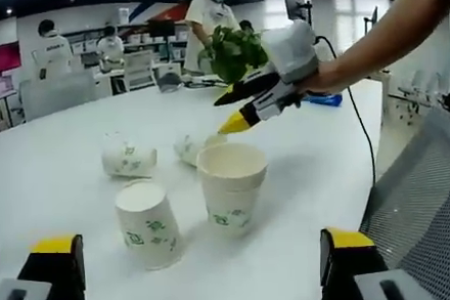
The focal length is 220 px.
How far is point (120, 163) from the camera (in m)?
0.348
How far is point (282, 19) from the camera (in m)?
4.903
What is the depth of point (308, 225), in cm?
24.1
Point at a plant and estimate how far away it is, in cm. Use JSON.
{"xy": [234, 51], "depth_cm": 77.7}
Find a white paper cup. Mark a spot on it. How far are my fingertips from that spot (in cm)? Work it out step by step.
Where the fingertips would meet: at (196, 217), depth ≈ 12.4 cm
White paper cup: at (124, 160), depth ≈ 34.8 cm
Ahead = object depth − fingertip depth = 34.8 − 12.4 = 22.4 cm
Right of the fingertips ≈ -12.6 cm
Down from the fingertips ≈ -0.6 cm
Distance = √(ahead² + right² + down²) = √(22.4² + (-12.6)² + (-0.6)²) = 25.7 cm
